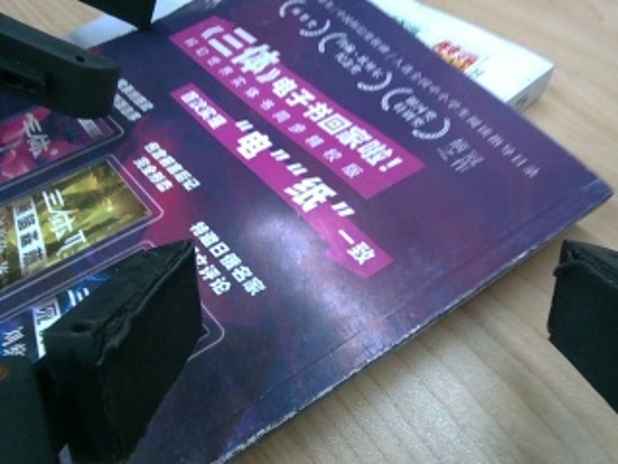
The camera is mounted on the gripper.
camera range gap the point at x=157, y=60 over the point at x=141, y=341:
0.12 m
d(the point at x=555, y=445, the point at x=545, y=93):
0.14 m
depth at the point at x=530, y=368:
0.12 m
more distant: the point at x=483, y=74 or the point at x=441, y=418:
The point at x=483, y=74
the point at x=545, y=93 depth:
0.18 m
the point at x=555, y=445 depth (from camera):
0.10 m
